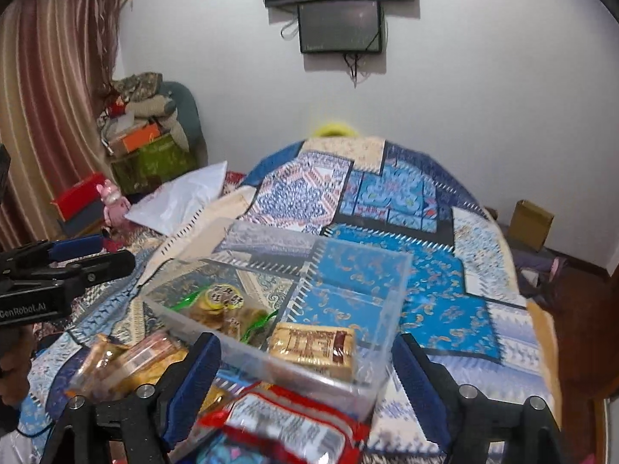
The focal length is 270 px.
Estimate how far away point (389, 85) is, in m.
1.00
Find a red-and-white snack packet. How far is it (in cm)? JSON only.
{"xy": [287, 432], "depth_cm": 15.6}
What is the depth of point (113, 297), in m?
0.41
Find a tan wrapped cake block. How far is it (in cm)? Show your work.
Pixel: (313, 344)
Endpoints: (268, 348), (354, 355)
Size in pixels = sqrt((354 - 268)**2 + (355 - 348)**2) = 86 px
True size ~ 7.2 cm
Distance = focal length * true size / size in pixels = 270 * 7.2 / 86 = 22.6 cm
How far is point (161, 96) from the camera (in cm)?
123.2
